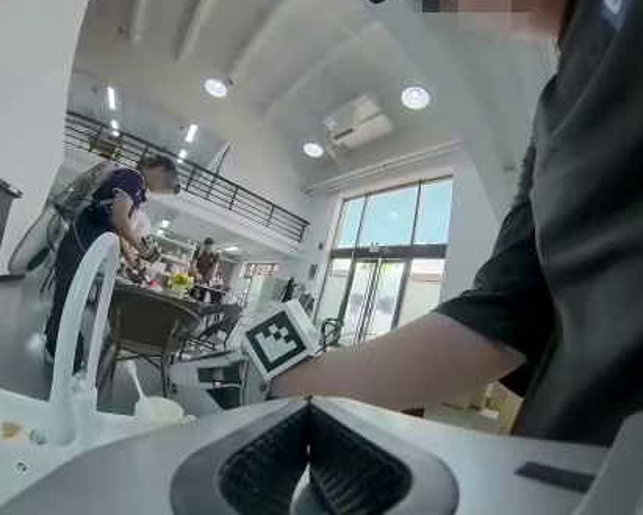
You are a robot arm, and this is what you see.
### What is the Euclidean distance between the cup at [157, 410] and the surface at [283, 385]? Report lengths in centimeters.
27.3 centimeters

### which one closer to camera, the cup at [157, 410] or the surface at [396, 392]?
the surface at [396, 392]

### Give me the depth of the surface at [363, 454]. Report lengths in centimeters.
6.8 centimeters

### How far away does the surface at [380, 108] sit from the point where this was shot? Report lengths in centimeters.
467.5 centimeters

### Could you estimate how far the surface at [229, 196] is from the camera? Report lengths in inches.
242.7 inches

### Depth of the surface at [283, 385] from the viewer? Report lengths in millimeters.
239 millimeters

